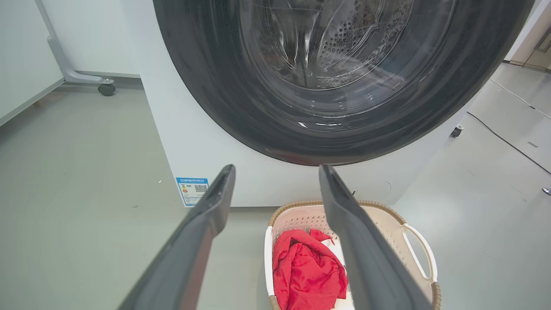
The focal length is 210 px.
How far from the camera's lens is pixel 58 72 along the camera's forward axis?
2.889 ft

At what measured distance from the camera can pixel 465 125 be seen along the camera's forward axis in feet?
4.08

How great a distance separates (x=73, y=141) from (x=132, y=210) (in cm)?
43.7

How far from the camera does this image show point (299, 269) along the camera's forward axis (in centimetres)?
38.0

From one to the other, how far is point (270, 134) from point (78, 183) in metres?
0.64

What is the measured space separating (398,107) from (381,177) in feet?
0.68

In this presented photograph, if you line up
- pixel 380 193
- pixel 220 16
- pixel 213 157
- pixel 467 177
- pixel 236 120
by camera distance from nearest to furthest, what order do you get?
pixel 220 16, pixel 236 120, pixel 213 157, pixel 380 193, pixel 467 177

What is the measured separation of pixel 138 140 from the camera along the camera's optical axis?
0.78 metres

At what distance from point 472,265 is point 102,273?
963 mm

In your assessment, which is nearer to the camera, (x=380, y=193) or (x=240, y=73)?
(x=240, y=73)

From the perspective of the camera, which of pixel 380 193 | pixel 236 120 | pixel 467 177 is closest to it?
pixel 236 120

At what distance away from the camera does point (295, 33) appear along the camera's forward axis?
1.110 ft

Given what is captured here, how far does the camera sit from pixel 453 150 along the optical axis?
1015 mm

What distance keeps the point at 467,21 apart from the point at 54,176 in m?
1.04

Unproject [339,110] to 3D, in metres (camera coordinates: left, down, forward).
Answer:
(-0.117, -0.101, 0.389)

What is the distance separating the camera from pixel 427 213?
0.69 m

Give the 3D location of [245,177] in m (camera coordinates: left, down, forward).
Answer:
(0.073, 0.031, 0.495)

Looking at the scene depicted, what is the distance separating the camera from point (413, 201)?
0.72m

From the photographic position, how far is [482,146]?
109.6 cm

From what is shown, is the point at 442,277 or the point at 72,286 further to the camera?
the point at 442,277

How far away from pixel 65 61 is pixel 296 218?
1280 mm

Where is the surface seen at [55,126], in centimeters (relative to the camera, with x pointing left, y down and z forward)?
(87.2, -14.9, 77.6)

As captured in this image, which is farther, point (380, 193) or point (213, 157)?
point (380, 193)
